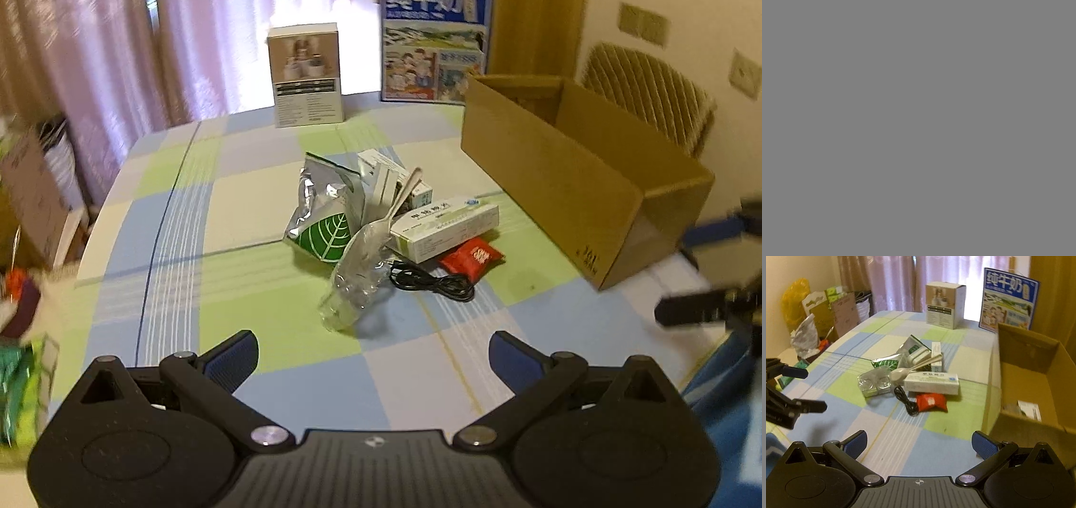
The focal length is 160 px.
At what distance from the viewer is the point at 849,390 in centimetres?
39.9

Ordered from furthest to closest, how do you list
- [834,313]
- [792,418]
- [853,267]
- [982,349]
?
1. [853,267]
2. [834,313]
3. [982,349]
4. [792,418]

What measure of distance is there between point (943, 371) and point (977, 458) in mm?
251

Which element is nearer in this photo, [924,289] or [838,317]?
[838,317]

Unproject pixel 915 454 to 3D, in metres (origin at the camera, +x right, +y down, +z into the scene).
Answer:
(-0.010, 0.128, 0.267)

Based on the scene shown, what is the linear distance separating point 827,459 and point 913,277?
65.43 inches

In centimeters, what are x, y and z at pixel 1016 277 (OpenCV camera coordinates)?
(34.1, -38.6, 42.2)

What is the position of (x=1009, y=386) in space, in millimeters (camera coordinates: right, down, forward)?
(234, 9, 385)

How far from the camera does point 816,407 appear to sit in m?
0.17

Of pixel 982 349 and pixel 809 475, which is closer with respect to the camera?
pixel 809 475

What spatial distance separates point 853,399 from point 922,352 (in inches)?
8.17

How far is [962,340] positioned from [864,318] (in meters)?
1.35

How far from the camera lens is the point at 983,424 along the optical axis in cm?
29.0

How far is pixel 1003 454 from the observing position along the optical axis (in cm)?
6.8

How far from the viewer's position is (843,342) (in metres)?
0.60

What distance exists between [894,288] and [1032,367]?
1530mm

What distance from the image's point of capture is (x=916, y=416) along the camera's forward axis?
0.33 meters

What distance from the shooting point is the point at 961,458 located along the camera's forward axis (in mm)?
257

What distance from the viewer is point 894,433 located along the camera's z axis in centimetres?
30.2

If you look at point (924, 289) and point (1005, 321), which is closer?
point (1005, 321)

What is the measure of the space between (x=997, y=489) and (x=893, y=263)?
177.2 centimetres

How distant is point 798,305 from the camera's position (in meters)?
1.08

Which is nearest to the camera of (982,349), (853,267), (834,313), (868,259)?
(982,349)
